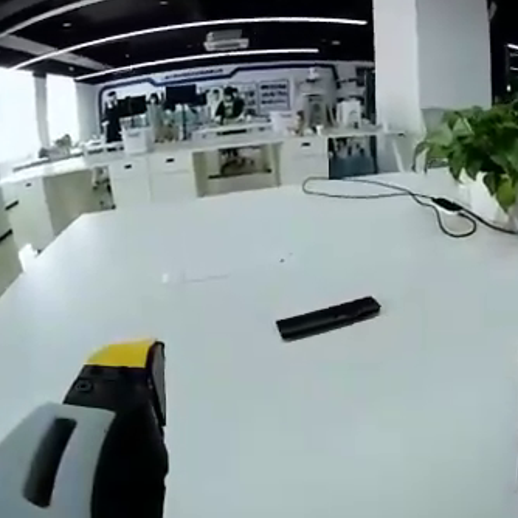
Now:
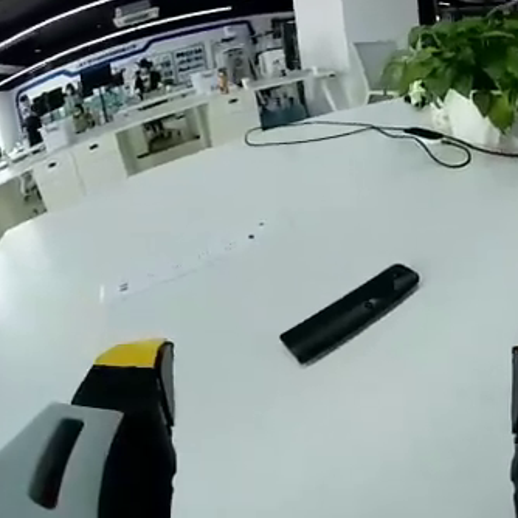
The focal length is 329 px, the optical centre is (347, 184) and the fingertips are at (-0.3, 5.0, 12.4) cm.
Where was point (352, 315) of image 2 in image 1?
[325, 320]
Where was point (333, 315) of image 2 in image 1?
[314, 317]
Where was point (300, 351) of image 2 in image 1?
[285, 332]
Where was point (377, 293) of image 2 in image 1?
[347, 312]
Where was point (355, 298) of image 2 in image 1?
[333, 311]
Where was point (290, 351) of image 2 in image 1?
[279, 331]
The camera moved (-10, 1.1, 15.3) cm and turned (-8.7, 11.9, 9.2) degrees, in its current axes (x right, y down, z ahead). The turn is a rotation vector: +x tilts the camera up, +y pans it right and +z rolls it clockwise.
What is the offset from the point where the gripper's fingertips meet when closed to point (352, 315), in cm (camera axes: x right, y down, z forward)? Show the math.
In image 1: (325, 320)
Lens distortion: small
Corrected for the turn = (325, 320) rotated by (8.7, -11.9, -9.2) degrees = (275, 275)
Parallax in x = 275 - 352 = -77 px
Pixels from centre = 275 - 347 = -72 px
Depth = (focal length × move right - pixels from centre × move ahead) / parallax = (329 × (-10) - (-72) × 15.3) / (-77) = (-3290 - (-1101.6)) / (-77) = -2188.4 / (-77) = 28.4 cm
Right of the camera ≈ 0.5 cm
Down from the camera ≈ 12.0 cm
Offset = (right, down, depth) - fingertips = (0.5, 12.0, 28.4) - (-0.3, 5.0, 12.4) = (0.8, 7.0, 16.0) cm
Between the fingers? no
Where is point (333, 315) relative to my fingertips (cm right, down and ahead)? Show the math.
In image 1: (314, 317)
Lens distortion: small
Corrected for the turn = (314, 317) rotated by (8.7, -11.9, -9.2) degrees = (264, 274)
Parallax in x = 264 - 333 = -69 px
Pixels from centre = 264 - 347 = -83 px
Depth = (focal length × move right - pixels from centre × move ahead) / parallax = (329 × (-10) - (-83) × 15.3) / (-69) = (-3290 - (-1269.9)) / (-69) = -2020.1 / (-69) = 29.3 cm
Right of the camera ≈ -1.3 cm
Down from the camera ≈ 12.4 cm
Offset = (right, down, depth) - fingertips = (-1.3, 12.4, 29.3) - (-0.3, 5.0, 12.4) = (-1.0, 7.4, 16.9) cm
Between the fingers? no
